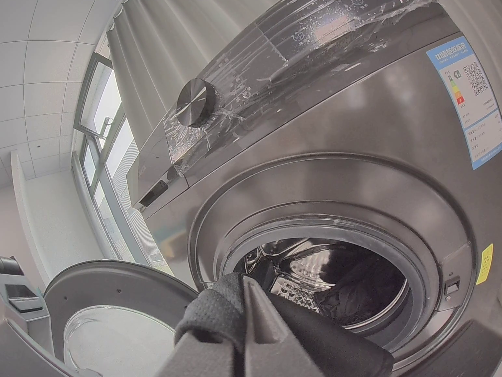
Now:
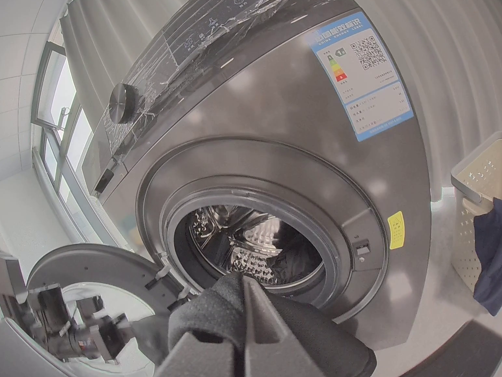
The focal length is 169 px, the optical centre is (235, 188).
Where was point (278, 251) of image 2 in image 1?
[329, 286]
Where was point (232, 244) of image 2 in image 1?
[277, 274]
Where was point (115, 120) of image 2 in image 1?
[187, 122]
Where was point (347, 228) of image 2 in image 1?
[446, 263]
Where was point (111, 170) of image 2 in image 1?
[165, 183]
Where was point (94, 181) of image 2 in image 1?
[139, 193]
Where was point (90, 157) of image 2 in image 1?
[140, 165]
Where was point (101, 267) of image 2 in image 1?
[137, 291]
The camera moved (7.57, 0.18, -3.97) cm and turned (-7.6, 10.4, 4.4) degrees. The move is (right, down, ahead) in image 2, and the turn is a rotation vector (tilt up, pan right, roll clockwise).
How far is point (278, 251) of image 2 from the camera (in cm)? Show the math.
Same point in image 1: (329, 286)
Lens distortion: too large to triangulate
Depth by eye ≈ 60.9 cm
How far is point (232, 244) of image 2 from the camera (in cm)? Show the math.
Same point in image 1: (277, 274)
Lens distortion: too large to triangulate
Depth by eye ≈ 65.4 cm
